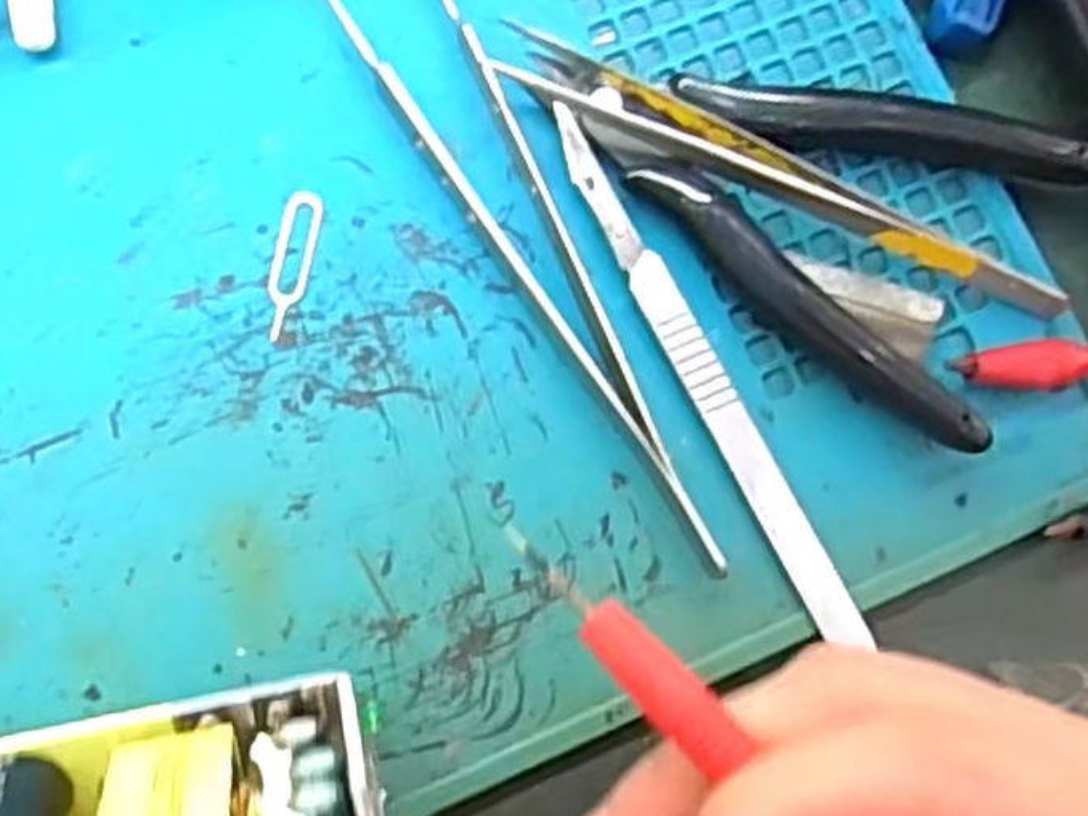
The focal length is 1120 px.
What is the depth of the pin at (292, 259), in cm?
23.9
